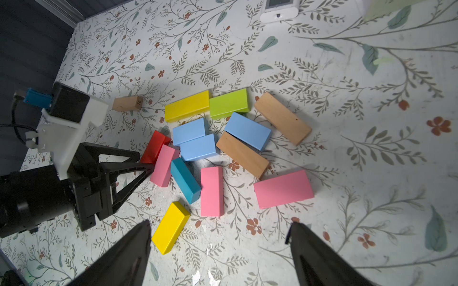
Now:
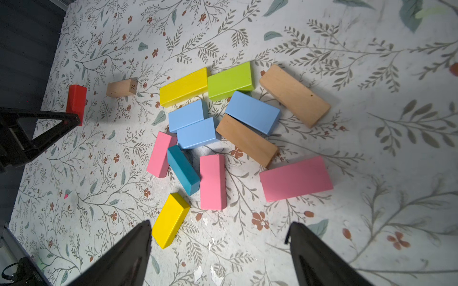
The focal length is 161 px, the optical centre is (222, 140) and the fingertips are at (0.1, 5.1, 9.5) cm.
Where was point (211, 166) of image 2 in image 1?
[211, 177]
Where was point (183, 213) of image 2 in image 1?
[184, 220]
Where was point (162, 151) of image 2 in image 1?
[165, 162]
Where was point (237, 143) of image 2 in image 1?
[235, 157]
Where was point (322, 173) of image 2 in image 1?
[305, 184]
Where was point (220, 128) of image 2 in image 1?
[220, 143]
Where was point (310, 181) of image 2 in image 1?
[296, 191]
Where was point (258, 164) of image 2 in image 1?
[253, 176]
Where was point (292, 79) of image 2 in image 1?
[281, 105]
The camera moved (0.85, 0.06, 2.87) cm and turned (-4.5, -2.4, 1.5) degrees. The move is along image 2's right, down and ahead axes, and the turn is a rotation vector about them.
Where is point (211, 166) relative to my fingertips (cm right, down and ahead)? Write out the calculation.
In image 1: (211, 177)
Lens distortion: small
Without the rotation = (211, 177) rotated by (4.5, 2.4, -1.5) degrees = (219, 164)
Shift in x = 219 − 211 = 8 px, too small to triangulate
Estimated depth ≈ 19.7 cm
Right of the camera ≈ -1.3 cm
Down from the camera ≈ 3.0 cm
Offset = (right, down, depth) − fingertips = (-1.3, 3.0, 19.7) − (0.1, 5.1, 9.5) = (-1.4, -2.1, 10.2) cm
Would the fingertips close on that exact spot? no
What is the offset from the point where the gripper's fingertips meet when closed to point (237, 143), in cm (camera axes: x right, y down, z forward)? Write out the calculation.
In image 1: (235, 157)
Lens distortion: small
Without the rotation = (235, 157) rotated by (4.5, 2.4, -1.5) degrees = (242, 144)
Shift in x = 242 − 237 = 5 px, too small to triangulate
Estimated depth ≈ 18.7 cm
Right of the camera = (x − centre x) × depth / focal length = (237 − 222) × 18.7 / 161 = 1.7 cm
Down from the camera = (y − centre y) × depth / focal length = (143 − 140) × 18.7 / 161 = 0.3 cm
Offset = (right, down, depth) − fingertips = (1.7, 0.3, 18.7) − (0.1, 5.1, 9.5) = (1.6, -4.8, 9.2) cm
Would the fingertips close on that exact spot? no
